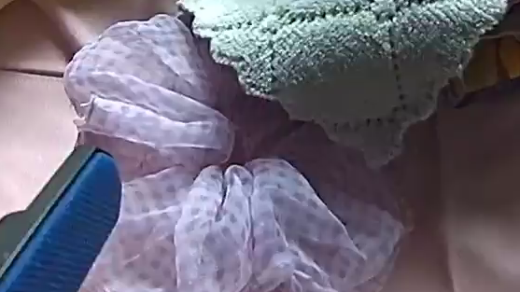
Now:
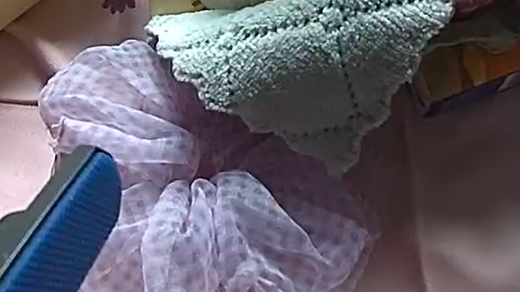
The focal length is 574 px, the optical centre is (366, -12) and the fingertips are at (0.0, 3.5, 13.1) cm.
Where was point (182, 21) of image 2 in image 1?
out of view
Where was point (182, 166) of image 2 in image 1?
[216, 151]
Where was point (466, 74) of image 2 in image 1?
[502, 67]
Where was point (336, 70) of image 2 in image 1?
[386, 61]
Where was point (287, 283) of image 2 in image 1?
[322, 275]
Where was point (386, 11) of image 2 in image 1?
[441, 4]
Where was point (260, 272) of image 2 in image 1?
[297, 265]
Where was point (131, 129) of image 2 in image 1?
[163, 110]
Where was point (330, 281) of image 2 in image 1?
[363, 274]
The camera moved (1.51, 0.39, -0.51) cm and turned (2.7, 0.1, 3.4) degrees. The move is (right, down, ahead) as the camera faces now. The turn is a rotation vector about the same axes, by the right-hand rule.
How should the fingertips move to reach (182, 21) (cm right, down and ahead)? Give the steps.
Match in image 1: out of view, so can't triangulate
Depth ≈ 18.7 cm
Right of the camera ≈ -6.2 cm
Down from the camera ≈ 1.1 cm
Offset = (right, down, depth) - fingertips = (-6.2, 1.1, 18.7) - (0.0, 3.5, 13.1) = (-6.2, -2.4, 5.6) cm
If I closed now, would that point be between the fingertips? no
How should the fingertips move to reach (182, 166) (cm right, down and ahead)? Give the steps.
Match in image 1: (216, 151)
Lens distortion: too large to triangulate
Depth ≈ 16.3 cm
Right of the camera ≈ -5.6 cm
Down from the camera ≈ 5.4 cm
Offset = (right, down, depth) - fingertips = (-5.6, 5.4, 16.3) - (0.0, 3.5, 13.1) = (-5.6, 1.9, 3.2) cm
If I closed now, would that point be between the fingertips? no
